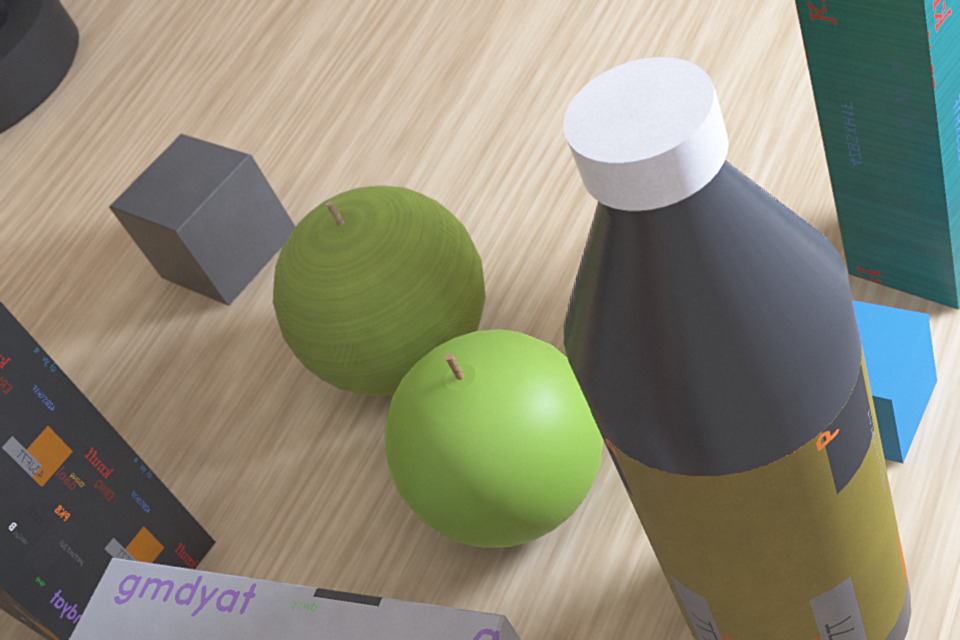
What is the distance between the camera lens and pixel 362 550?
1.517ft

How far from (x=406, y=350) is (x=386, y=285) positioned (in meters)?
0.025

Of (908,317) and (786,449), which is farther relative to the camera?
(908,317)

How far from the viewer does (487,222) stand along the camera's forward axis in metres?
0.552

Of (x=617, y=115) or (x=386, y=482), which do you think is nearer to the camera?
(x=617, y=115)

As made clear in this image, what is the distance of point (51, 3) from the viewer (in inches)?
29.35

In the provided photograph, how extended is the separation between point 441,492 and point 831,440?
144 millimetres

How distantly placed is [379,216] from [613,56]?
7.19 inches

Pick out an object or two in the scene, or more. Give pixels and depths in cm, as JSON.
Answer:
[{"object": "cube", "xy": [204, 217], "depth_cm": 54.8}]

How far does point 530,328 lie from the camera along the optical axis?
0.505m

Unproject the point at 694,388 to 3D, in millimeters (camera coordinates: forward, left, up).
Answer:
(275, -45, -14)

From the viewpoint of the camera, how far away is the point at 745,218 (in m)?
0.268

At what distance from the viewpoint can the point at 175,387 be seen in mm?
550

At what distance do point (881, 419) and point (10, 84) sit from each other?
0.517m

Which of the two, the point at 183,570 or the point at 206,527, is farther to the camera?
the point at 206,527

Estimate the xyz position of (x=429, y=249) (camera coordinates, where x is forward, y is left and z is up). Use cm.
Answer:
(46.1, 1.8, 2.5)

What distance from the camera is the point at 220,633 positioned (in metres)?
0.357

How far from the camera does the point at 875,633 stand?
35.8 centimetres
